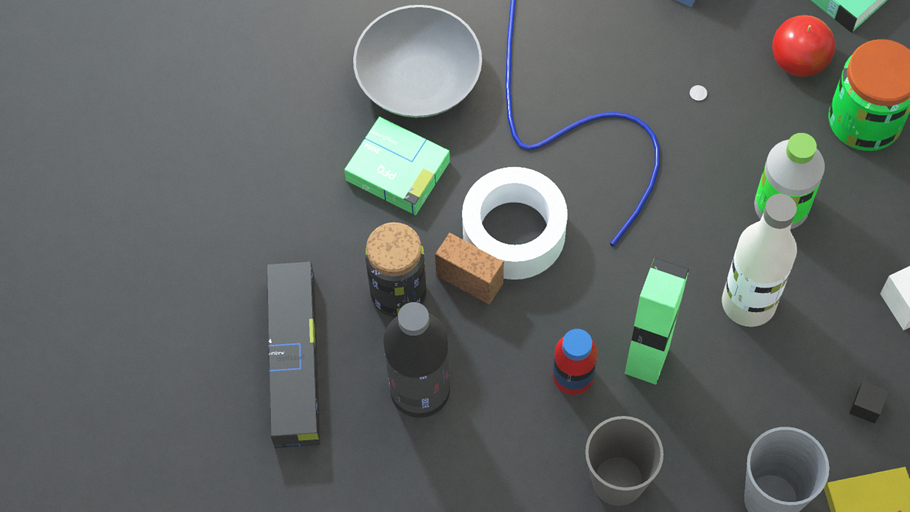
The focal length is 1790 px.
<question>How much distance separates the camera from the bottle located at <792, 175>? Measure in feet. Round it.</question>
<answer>Close to 6 feet.</answer>
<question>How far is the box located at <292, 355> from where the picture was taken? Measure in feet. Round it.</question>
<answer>That's 6 feet.</answer>
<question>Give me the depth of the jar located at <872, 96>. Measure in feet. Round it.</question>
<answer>Depth: 6 feet.</answer>
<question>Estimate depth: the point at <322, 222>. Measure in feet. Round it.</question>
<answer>Roughly 7 feet.</answer>
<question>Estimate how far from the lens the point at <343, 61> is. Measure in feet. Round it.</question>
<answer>About 7 feet.</answer>
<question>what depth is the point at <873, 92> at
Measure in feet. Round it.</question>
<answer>Roughly 6 feet from the viewpoint.</answer>
